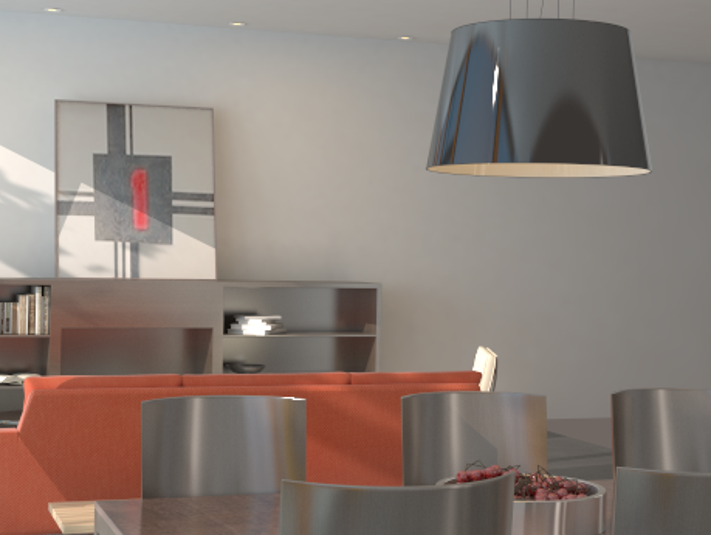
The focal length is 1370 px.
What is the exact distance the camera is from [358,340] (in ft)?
35.9

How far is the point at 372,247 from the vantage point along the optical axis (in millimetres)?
11256

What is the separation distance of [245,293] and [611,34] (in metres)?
7.67

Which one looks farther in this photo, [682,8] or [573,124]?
[682,8]

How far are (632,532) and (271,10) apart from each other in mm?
7719

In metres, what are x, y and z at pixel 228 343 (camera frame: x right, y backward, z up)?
(-0.99, -10.72, -0.59)

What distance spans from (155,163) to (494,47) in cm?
743

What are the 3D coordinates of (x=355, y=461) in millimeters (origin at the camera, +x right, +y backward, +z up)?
(0, -6154, -866)

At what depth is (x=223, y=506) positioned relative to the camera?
364 centimetres

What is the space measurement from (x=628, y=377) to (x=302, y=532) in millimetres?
9867

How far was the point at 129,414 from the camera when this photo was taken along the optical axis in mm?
5777

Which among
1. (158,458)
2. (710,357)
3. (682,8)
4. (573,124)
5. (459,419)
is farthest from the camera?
(710,357)

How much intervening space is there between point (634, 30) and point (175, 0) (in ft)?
11.5

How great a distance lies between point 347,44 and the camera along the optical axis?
11158 millimetres

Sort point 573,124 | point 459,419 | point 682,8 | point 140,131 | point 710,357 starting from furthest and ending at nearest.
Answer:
point 710,357 > point 140,131 > point 682,8 > point 459,419 > point 573,124

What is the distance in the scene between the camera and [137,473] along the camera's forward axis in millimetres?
5843

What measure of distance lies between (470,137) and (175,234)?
7342mm

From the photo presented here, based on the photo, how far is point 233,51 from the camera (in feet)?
35.6

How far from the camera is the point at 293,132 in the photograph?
434 inches

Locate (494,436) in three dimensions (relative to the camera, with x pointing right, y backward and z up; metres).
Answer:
(0.43, -4.22, -0.52)

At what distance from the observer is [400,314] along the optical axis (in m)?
11.3

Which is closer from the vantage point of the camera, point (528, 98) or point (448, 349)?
point (528, 98)

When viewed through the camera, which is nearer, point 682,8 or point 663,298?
point 682,8
